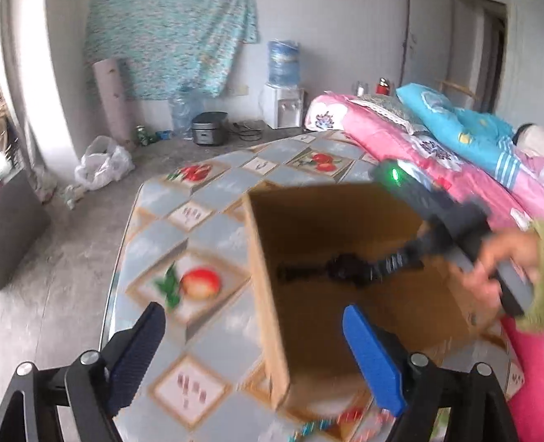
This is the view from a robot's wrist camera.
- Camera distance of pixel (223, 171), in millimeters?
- 531 millimeters
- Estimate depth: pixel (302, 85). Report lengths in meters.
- 1.971 meters
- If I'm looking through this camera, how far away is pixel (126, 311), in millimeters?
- 270 millimeters
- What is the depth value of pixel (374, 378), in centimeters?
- 7.4 centimeters
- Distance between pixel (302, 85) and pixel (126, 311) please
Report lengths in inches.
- 85.7 inches
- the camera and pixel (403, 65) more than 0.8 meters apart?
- yep
